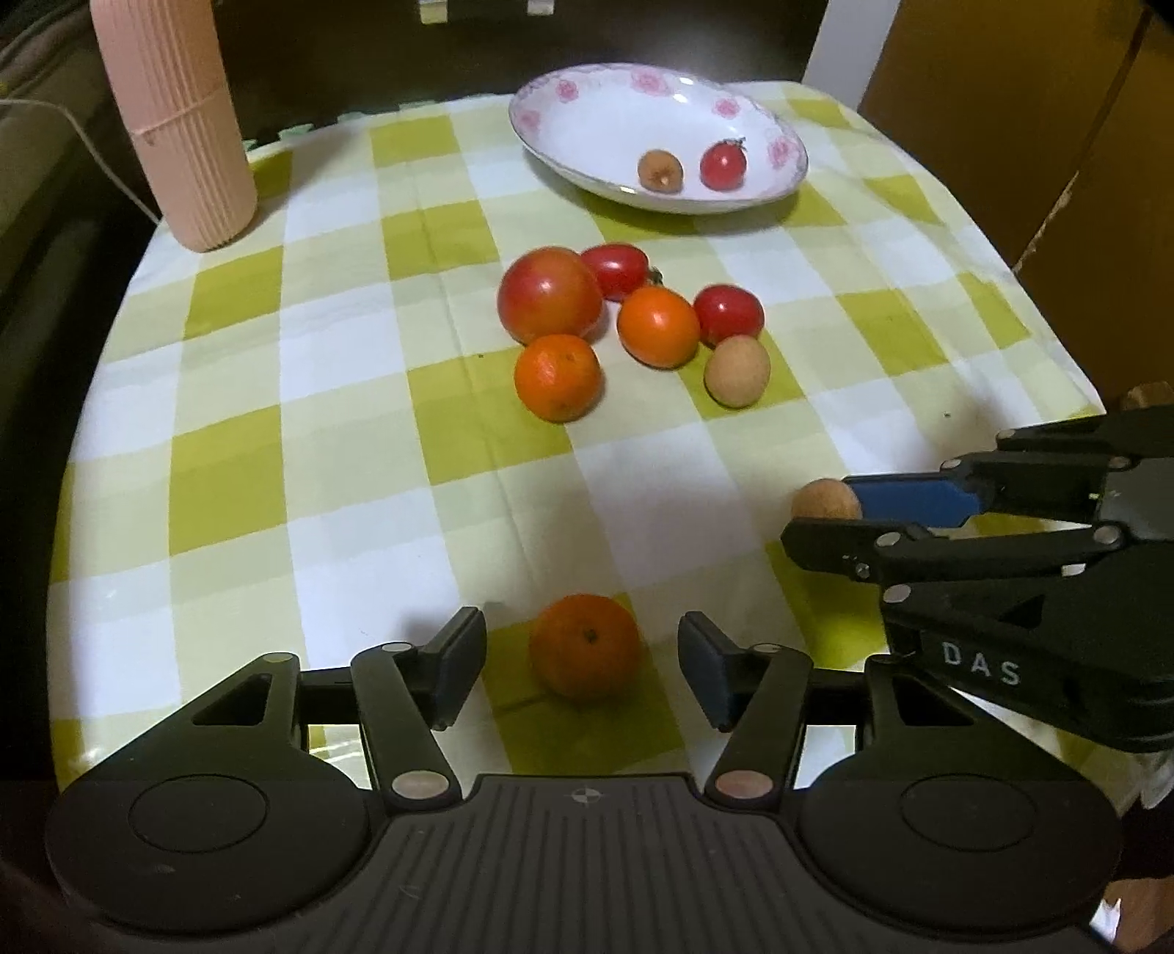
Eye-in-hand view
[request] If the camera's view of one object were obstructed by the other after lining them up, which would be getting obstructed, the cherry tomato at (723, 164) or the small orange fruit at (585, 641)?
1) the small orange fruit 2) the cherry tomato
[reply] 2
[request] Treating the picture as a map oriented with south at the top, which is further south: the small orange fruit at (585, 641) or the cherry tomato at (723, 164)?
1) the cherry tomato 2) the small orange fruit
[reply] 1
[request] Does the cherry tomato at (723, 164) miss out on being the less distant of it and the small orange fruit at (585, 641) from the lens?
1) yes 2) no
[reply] 1
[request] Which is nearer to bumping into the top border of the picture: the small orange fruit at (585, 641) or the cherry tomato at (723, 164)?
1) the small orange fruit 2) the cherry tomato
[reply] 2
